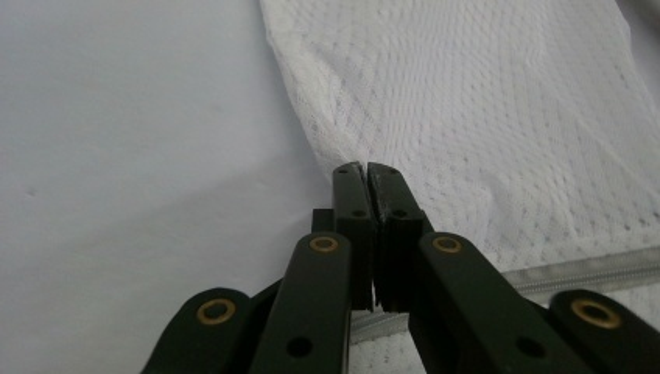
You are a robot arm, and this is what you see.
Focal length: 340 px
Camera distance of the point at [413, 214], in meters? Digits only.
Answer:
0.086
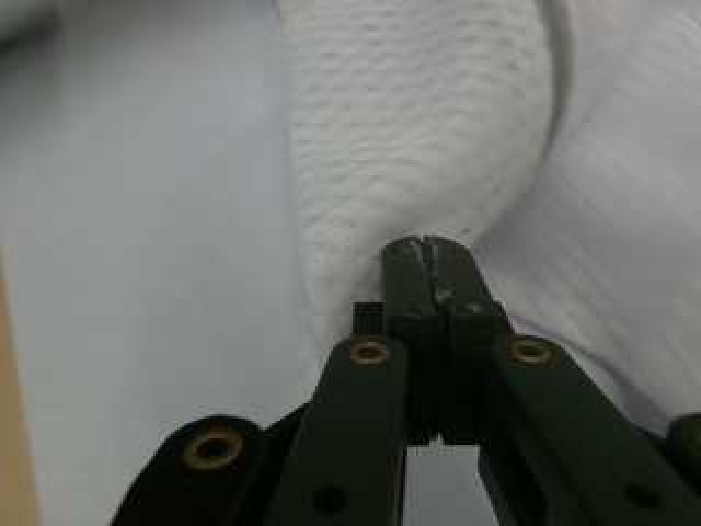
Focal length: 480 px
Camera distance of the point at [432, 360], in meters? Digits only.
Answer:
0.081
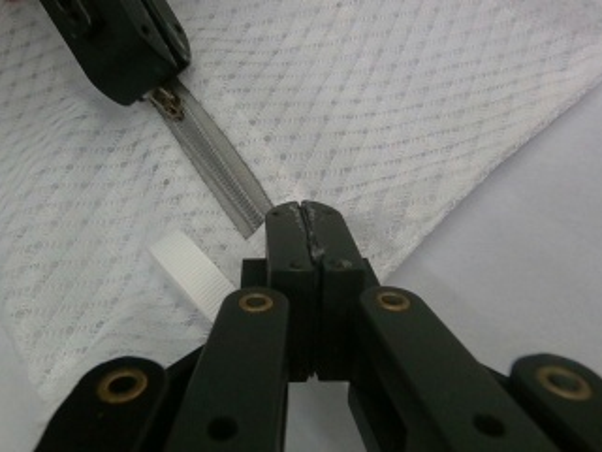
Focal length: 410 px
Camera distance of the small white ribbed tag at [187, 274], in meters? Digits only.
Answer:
0.095
